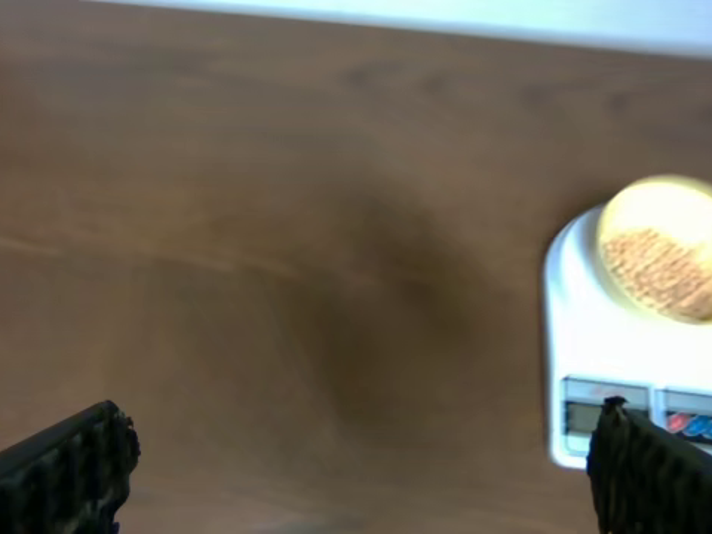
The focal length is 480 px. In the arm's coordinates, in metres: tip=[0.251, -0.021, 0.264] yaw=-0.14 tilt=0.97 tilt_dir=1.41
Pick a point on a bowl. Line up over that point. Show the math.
Bowl: pixel (689, 252)
Where the gripper would land: (350, 508)
Error right in the image ≈ 0.264 m
Error up in the image ≈ 0.181 m
Image right, in the arm's axes = (cos(yaw), sin(yaw)) = (cos(-0.14), sin(-0.14)) = (0.990, -0.140)
Image up, in the arm's axes = (-sin(yaw), cos(yaw)) = (0.140, 0.990)
Move = error right * image right + error up * image up = 0.264 * (0.990, -0.140) + 0.181 * (0.140, 0.990) = (0.287, 0.142) m
New position = tip + move = (0.251, -0.021) + (0.287, 0.142) = (0.538, 0.121) m
Distance to move = sqrt(0.287^2 + 0.142^2) = 0.320 m
Lined up to begin with (within 0.02 m)? 0.320 >= 0.02, so no
